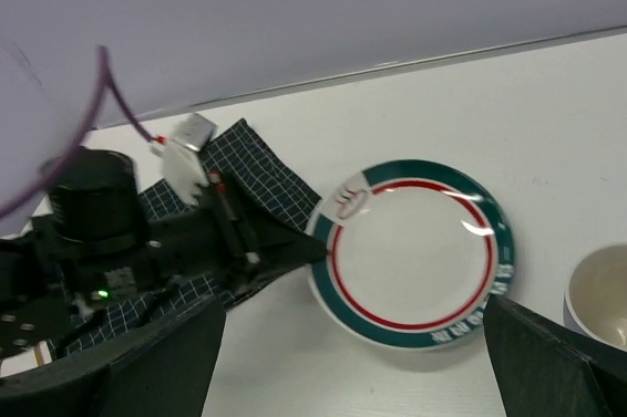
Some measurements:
(1) Right or left: which way would the plate near 411,252 need to move to be horizontally centred in the frame?
a. right
b. left
Solution: b.
(2) Is the plate near 411,252 thinner than 10 inches across?
a. Yes
b. No
Solution: a.
